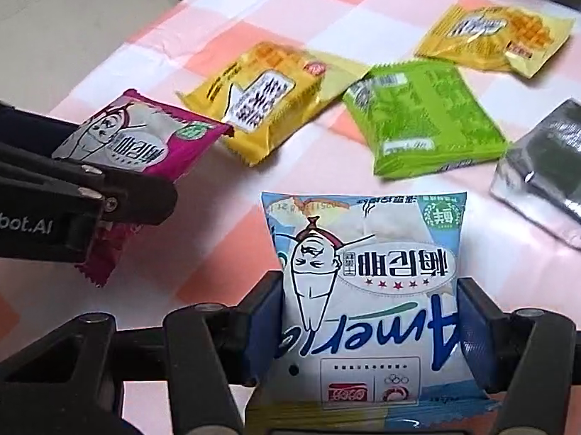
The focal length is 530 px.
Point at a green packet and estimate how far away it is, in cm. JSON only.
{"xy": [421, 119], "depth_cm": 25.2}
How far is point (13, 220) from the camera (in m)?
0.10
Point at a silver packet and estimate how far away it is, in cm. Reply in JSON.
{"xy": [574, 176], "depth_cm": 20.7}
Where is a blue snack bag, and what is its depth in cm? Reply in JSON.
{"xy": [369, 353], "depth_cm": 12.6}
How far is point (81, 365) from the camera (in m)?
0.07
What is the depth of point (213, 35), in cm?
33.1
